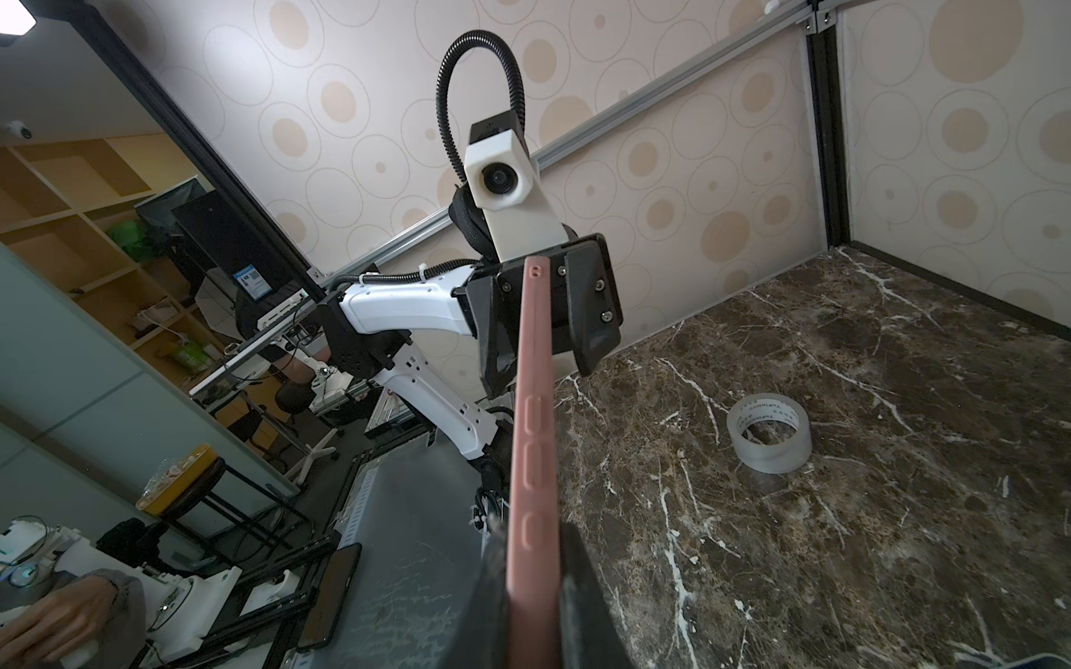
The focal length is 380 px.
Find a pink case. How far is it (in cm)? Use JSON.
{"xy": [533, 558], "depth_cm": 7.4}
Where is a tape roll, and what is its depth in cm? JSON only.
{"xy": [771, 458], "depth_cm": 49.3}
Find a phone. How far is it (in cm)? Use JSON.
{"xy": [325, 614], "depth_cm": 67.7}
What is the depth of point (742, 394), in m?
0.62
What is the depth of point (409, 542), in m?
0.73
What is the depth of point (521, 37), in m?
0.62
